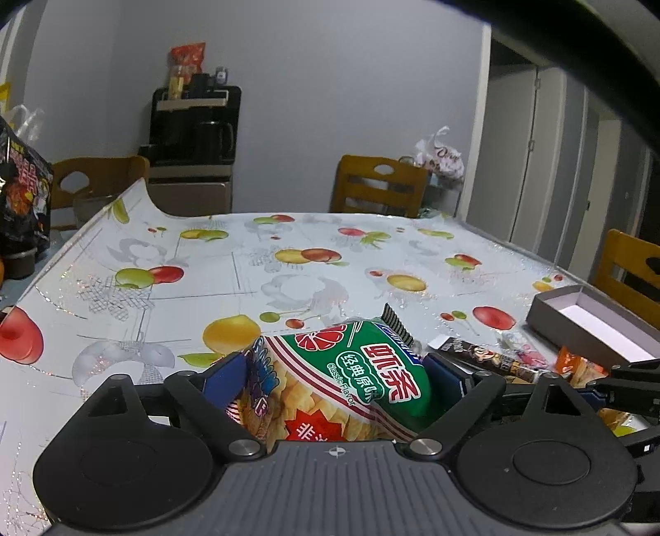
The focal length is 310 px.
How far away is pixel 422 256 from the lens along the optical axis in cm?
53.7

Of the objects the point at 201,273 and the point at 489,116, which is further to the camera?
the point at 489,116

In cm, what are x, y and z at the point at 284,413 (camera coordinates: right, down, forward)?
(-2.2, 5.3, 11.6)

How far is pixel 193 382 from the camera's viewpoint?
10.1 cm

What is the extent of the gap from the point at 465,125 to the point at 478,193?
124.5 centimetres

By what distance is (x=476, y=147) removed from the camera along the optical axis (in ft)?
5.42

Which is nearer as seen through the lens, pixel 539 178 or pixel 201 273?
pixel 201 273

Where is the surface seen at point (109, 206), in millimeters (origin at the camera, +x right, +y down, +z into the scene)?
(-350, -117, 369)

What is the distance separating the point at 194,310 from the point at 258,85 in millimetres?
1320

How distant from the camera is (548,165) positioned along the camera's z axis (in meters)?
1.95

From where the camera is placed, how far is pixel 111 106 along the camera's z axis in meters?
0.99

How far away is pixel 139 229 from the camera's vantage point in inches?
17.62

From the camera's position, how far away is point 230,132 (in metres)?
1.12

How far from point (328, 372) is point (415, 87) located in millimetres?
1720

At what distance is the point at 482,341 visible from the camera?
30.2 cm

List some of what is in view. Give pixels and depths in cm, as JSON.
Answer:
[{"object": "green chips bag", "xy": [371, 371], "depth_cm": 12.6}]

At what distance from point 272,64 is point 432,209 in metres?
1.11

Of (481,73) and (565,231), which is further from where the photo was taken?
(565,231)
